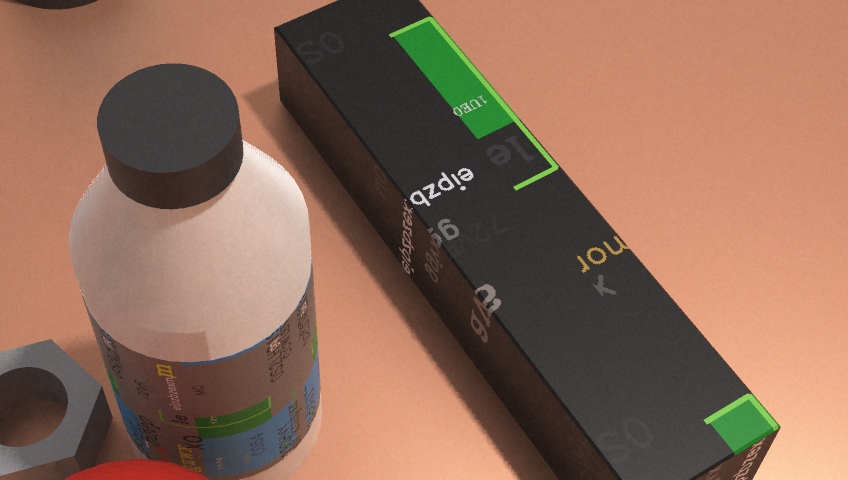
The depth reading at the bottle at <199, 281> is 12.2 inches.
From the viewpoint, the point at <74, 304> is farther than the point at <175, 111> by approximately 5.3 inches.
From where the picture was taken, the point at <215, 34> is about 19.5 inches away.
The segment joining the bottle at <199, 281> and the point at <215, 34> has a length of 8.0 inches.
